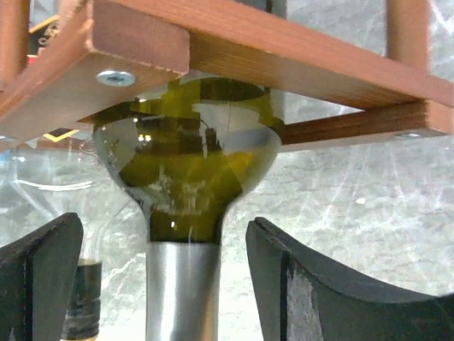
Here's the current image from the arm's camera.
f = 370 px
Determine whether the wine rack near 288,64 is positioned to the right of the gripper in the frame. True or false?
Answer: true
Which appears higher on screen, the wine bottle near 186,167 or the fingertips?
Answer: the wine bottle near 186,167
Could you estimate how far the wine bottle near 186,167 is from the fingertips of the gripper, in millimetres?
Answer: 40 millimetres
